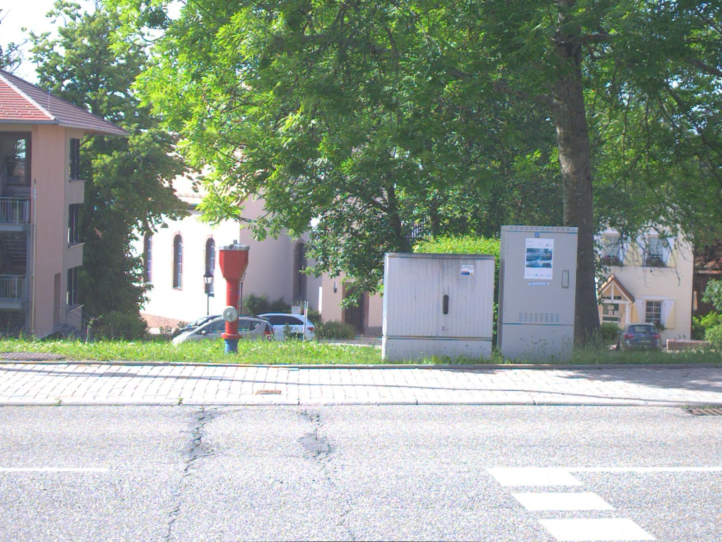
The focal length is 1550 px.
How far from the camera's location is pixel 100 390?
45.0 ft

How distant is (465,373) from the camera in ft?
49.9

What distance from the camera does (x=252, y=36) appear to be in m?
15.4

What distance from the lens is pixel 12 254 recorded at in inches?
2560

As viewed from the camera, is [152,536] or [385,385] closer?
[152,536]

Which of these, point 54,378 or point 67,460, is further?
point 54,378

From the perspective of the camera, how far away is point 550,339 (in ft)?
52.4

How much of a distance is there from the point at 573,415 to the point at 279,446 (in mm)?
3068

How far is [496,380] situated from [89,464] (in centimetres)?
567

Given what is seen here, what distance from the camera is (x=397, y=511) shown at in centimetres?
862

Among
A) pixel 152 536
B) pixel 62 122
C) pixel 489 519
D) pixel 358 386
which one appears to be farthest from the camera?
pixel 62 122

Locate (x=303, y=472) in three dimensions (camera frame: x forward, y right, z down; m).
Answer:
(9.91, -0.37, 1.28)

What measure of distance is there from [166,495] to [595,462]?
307 centimetres

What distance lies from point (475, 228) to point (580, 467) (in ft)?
59.0

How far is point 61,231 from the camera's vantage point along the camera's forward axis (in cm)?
6470

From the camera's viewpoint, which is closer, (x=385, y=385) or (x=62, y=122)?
(x=385, y=385)

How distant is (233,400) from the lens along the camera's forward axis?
43.6ft

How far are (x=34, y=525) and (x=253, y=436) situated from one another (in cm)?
348

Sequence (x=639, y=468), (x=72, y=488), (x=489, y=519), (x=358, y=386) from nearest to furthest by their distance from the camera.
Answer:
(x=489, y=519) < (x=72, y=488) < (x=639, y=468) < (x=358, y=386)

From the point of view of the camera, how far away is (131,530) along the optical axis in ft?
26.1

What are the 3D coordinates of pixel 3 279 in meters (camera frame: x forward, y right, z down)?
(68.57, -15.85, 0.40)

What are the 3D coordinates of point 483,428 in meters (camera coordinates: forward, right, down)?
(11.90, 0.94, 1.21)

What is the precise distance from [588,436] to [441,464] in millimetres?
1785
